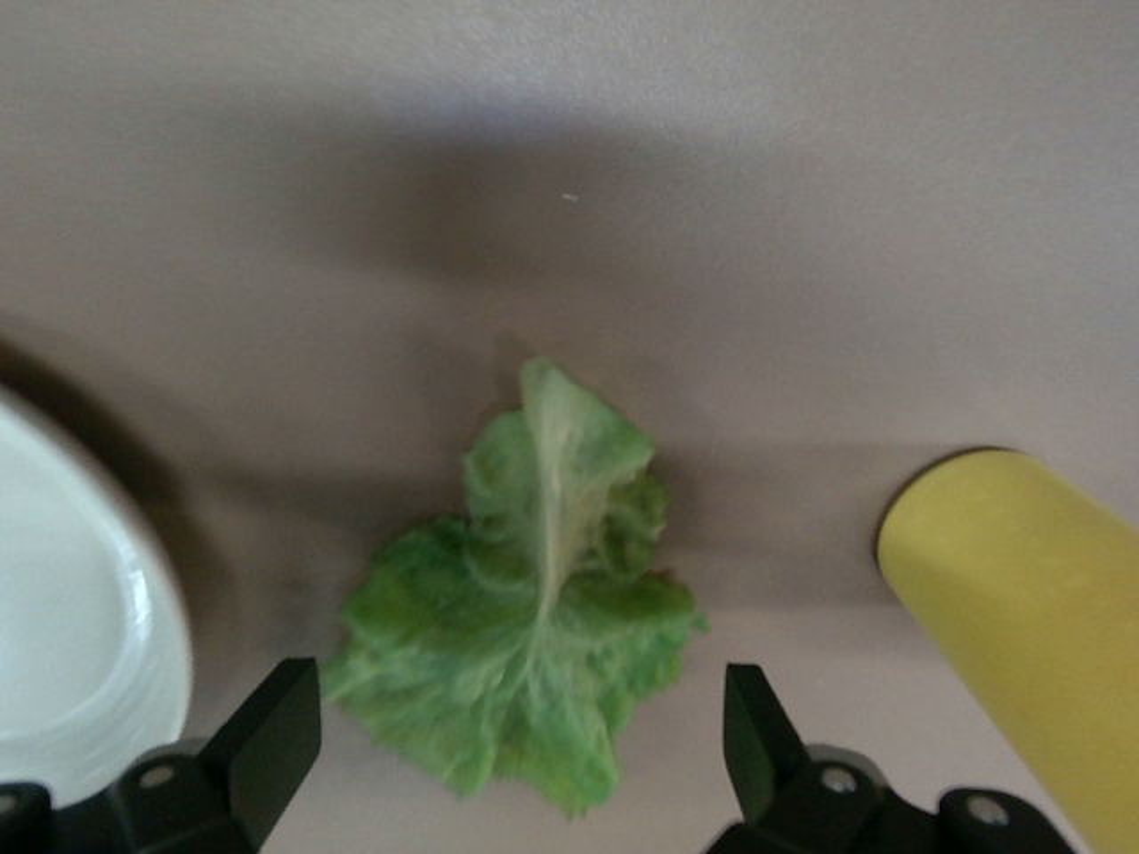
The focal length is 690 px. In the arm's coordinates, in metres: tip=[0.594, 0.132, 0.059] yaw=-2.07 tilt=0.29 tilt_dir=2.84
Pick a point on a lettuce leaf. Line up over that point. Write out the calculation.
Lettuce leaf: pixel (527, 604)
Where the gripper would land: (526, 571)
Offset right in the image: about 0.000 m
Offset up in the image: about -0.013 m
Image right, in the arm's axes = (cos(yaw), sin(yaw)) = (cos(-2.07), sin(-2.07)) = (-0.479, -0.878)
Image up, in the arm's axes = (-sin(yaw), cos(yaw)) = (0.878, -0.479)
Move = offset right * image right + offset up * image up = 0.000 * (-0.479, -0.878) + (-0.013) * (0.878, -0.479) = (-0.011, 0.006) m
Goal = tip + move = (0.594, 0.132) + (-0.011, 0.006) = (0.583, 0.138) m
Length of the move = sqrt((-0.011)^2 + 0.006^2) = 0.013 m
Lined up already (within 0.02 m)? 0.013 < 0.02, so yes
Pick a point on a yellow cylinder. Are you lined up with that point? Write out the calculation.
Yellow cylinder: pixel (1031, 621)
Where the gripper would land: (526, 571)
Offset right in the image: about 0.124 m
Offset up in the image: about 0.008 m, ignoring height (the point only appears below the landing spot because of the viewpoint)
Image right, in the arm's axes = (cos(yaw), sin(yaw)) = (cos(-2.07), sin(-2.07)) = (-0.479, -0.878)
Image up, in the arm's axes = (-sin(yaw), cos(yaw)) = (0.878, -0.479)
Move = offset right * image right + offset up * image up = 0.124 * (-0.479, -0.878) + 0.008 * (0.878, -0.479) = (-0.052, -0.113) m
Goal = tip + move = (0.594, 0.132) + (-0.052, -0.113) = (0.542, 0.019) m
Length of the move = sqrt((-0.052)^2 + (-0.113)^2) = 0.124 m
Lined up (within 0.02 m)? 0.124 >= 0.02, so no
